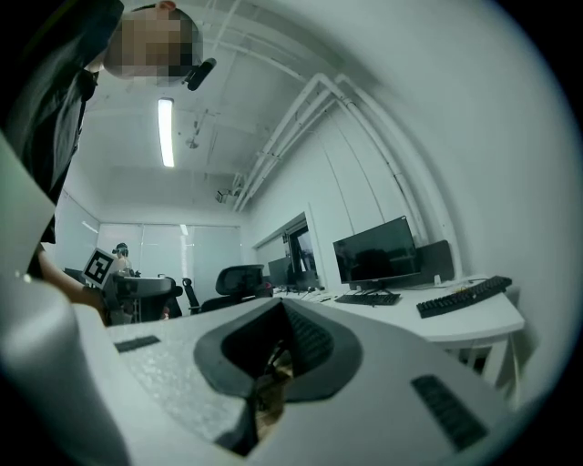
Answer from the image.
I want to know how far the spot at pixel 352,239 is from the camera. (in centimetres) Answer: 101
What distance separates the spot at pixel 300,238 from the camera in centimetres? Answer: 231
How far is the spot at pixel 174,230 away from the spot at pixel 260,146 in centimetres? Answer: 271
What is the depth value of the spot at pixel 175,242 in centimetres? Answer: 259
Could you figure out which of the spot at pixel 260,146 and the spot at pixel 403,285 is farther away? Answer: spot at pixel 260,146
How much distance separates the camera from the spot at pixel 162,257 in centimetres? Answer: 237
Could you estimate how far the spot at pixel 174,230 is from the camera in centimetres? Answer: 264
